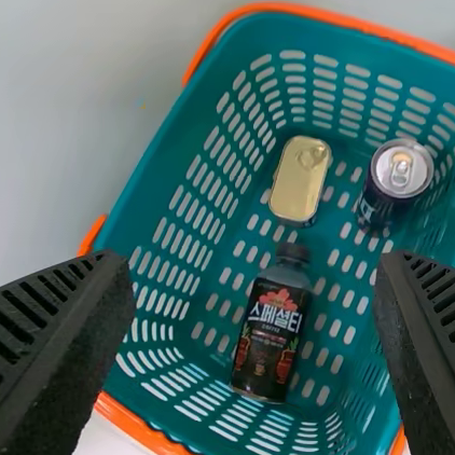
Input: So that the arms' paths don't cross, which object should the right-hand arm in the image handle, the label located at (277, 305) or the can located at (402, 165)? Answer in JSON.
Output: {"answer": "the can"}
Input: Would shoving the can located at (402, 165) leftward bring it closer to the middle of the picture? Answer in JSON.
Output: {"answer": "yes"}
Input: If paint floods the photo upward from the bottom, does the can located at (402, 165) stay clear of it longer than the label located at (277, 305)? Answer in JSON.
Output: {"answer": "yes"}
